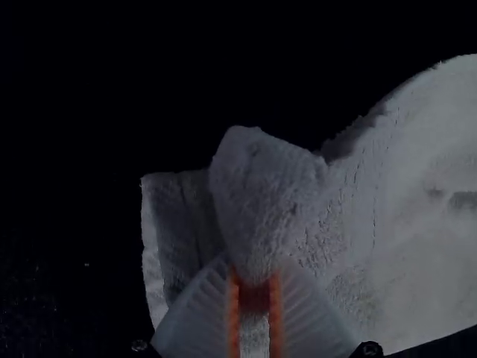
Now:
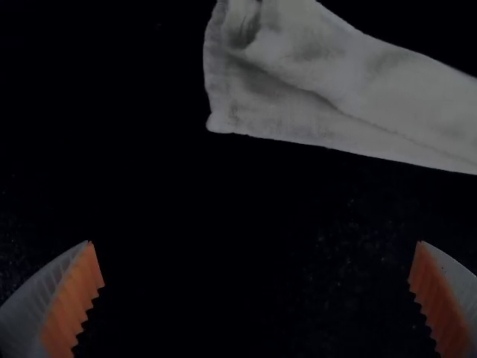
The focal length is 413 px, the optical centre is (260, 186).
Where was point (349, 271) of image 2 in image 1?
out of view
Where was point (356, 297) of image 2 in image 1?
out of view
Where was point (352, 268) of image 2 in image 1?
out of view
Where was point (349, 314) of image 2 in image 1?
out of view
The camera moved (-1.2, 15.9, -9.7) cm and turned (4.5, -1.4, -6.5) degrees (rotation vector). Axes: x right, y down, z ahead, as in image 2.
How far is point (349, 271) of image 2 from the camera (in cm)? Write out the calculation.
In image 1: out of view, so can't triangulate
Depth ≈ 31.2 cm
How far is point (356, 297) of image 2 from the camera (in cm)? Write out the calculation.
In image 1: out of view, so can't triangulate
Depth ≈ 31.3 cm
